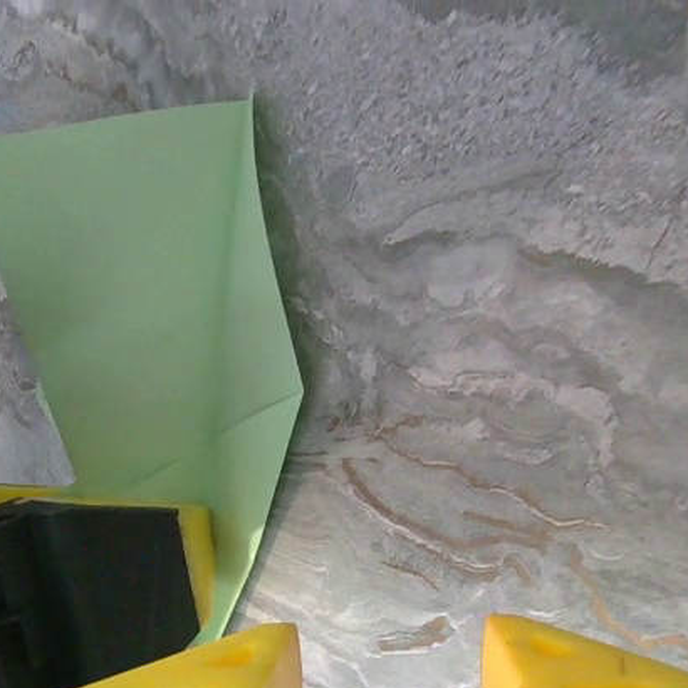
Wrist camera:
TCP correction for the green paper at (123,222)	Left by 9.2 centimeters; up by 3.2 centimeters.
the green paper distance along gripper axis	16.5 centimeters.
